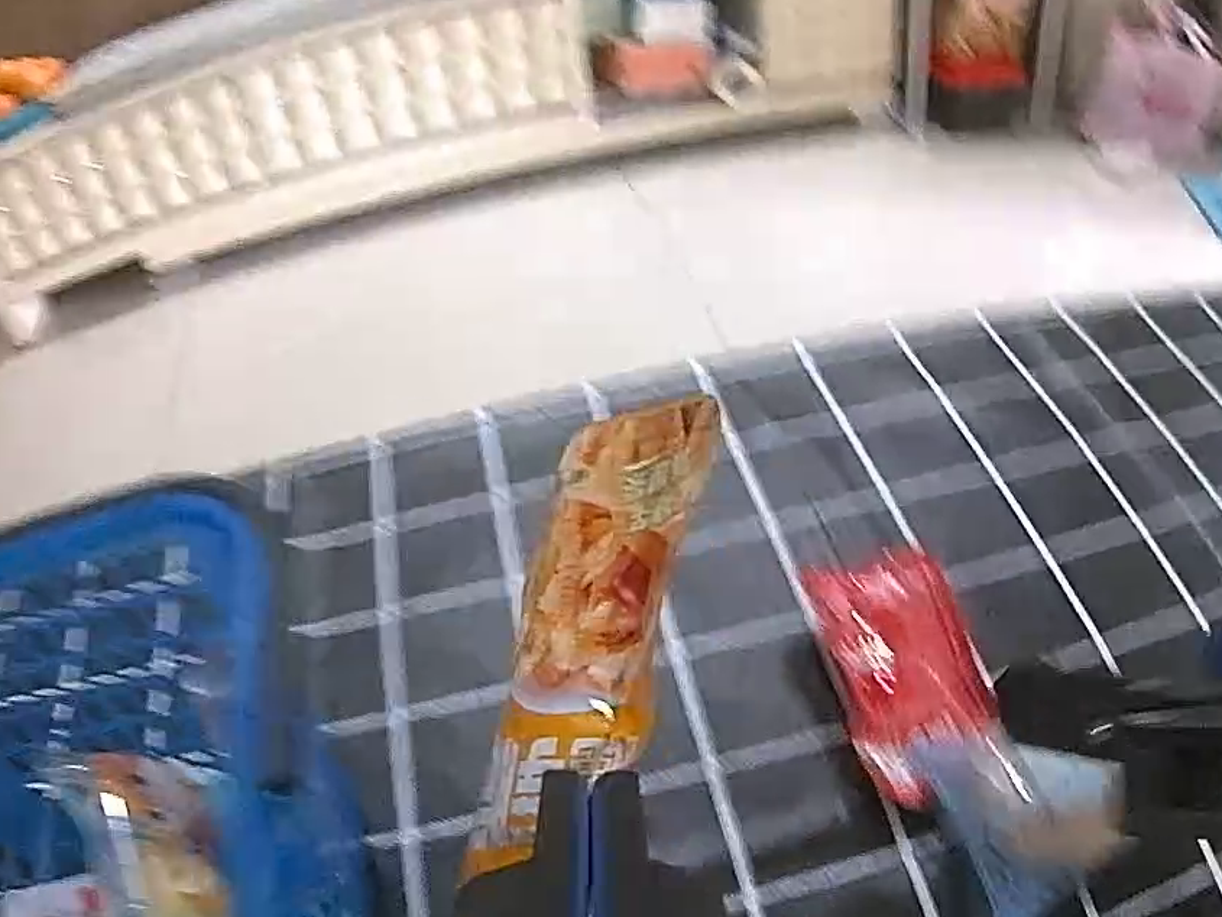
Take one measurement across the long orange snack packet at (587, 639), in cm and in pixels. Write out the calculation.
Physical size ≈ 2.3 cm
Endpoints: (521, 623), (657, 656)
Apparent size = √((657 − 521)² + (656 − 623)²) = 140 px
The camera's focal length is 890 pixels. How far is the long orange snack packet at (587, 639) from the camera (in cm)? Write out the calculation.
Distance = focal length × physical size ÷ apparent size = 890 × 2.3 ÷ 140 = 14.6 cm
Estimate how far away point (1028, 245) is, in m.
1.199
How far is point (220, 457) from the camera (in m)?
1.106
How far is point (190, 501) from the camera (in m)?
0.207
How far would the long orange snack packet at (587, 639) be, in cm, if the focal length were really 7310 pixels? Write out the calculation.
Distance = focal length × physical size ÷ apparent size = 7310 × 2.3 ÷ 140 = 120.1 cm
